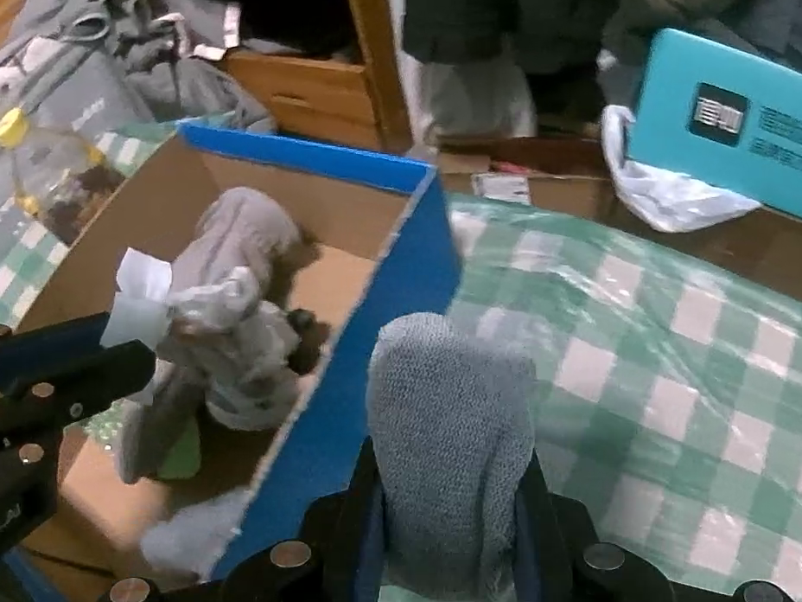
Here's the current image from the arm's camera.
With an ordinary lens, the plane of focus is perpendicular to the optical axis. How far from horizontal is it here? Approximately 29 deg
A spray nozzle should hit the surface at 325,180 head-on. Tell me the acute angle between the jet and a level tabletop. Approximately 7 deg
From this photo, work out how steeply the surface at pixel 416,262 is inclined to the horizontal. Approximately 89 deg
